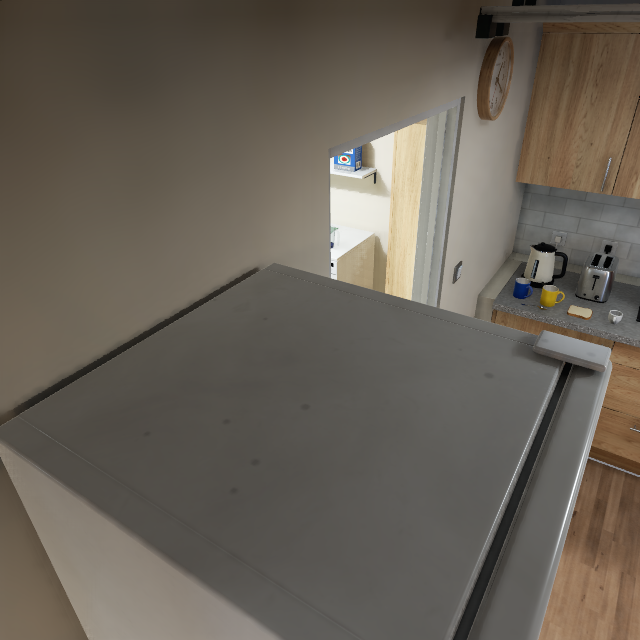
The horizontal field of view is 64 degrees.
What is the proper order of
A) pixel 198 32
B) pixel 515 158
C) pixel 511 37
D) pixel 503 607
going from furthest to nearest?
pixel 515 158
pixel 511 37
pixel 198 32
pixel 503 607

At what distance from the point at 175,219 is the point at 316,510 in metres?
0.54

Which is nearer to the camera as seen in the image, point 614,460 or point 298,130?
point 298,130

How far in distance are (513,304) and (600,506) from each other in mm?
1175

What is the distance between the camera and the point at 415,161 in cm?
264.7

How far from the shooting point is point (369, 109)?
1297 mm

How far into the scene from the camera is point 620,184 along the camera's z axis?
8.420 feet

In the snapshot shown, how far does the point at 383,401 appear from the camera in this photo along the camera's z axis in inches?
27.08

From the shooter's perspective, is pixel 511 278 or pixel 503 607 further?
pixel 511 278

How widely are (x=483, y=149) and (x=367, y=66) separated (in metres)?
1.15

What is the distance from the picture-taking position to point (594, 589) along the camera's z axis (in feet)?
7.70

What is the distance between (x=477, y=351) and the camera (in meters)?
0.78

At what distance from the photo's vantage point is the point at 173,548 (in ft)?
1.66

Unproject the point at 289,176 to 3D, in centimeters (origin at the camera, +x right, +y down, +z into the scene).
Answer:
(-6.5, -30.7, 109.1)

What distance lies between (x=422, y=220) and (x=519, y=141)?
1.02 m

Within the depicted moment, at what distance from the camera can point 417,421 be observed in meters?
0.65

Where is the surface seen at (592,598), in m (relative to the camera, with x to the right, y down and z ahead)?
(1.236, 1.263, 2.311)

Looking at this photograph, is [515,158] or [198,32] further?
[515,158]

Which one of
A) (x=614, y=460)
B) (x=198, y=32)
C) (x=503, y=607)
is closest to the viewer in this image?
(x=503, y=607)

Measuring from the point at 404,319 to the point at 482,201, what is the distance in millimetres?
1773

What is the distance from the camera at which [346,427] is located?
64.6 centimetres

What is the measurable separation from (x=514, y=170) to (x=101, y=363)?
259.8cm

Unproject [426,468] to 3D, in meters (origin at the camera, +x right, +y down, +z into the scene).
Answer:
(0.123, 0.171, 0.587)
